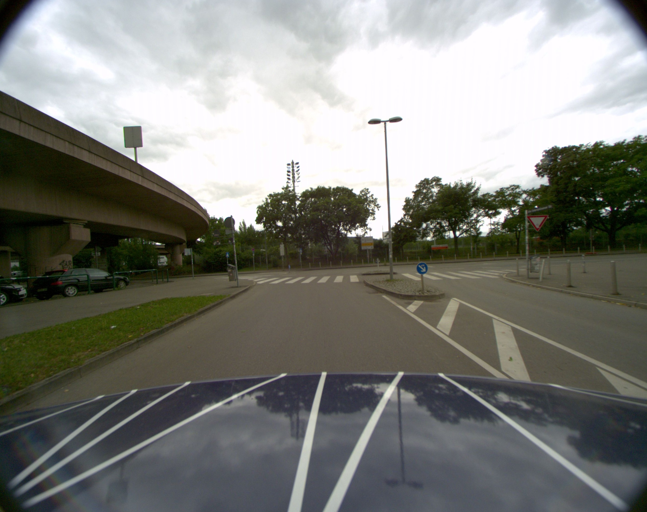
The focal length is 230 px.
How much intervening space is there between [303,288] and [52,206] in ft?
54.3

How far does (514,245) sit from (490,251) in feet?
16.9

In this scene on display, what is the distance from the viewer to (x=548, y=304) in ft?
21.2

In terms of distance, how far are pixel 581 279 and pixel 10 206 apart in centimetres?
2795

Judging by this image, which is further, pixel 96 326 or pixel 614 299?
pixel 614 299

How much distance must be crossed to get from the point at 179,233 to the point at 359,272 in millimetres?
29102

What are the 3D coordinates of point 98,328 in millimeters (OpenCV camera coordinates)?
(-5079, 1553, 5096)

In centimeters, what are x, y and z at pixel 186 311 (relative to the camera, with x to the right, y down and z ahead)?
(-409, 156, 670)

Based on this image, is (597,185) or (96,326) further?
(597,185)

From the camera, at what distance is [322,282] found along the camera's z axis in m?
14.2

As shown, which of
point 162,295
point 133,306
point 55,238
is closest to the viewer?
point 133,306

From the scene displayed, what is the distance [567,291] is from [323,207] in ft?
90.4

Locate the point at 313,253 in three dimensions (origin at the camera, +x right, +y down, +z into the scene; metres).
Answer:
(-2.22, -1.06, 45.05)

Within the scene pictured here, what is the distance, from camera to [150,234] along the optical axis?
27428 mm

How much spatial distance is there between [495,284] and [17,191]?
82.6ft

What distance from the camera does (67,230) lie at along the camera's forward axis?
1512 cm

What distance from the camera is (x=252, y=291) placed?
1173 centimetres

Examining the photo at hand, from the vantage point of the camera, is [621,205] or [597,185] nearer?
[597,185]

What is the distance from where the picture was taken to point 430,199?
36.5 metres

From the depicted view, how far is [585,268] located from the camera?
45.9ft

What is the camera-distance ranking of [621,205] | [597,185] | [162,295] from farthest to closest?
1. [621,205]
2. [597,185]
3. [162,295]

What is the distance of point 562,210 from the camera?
33118mm

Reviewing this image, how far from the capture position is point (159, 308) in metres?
7.16
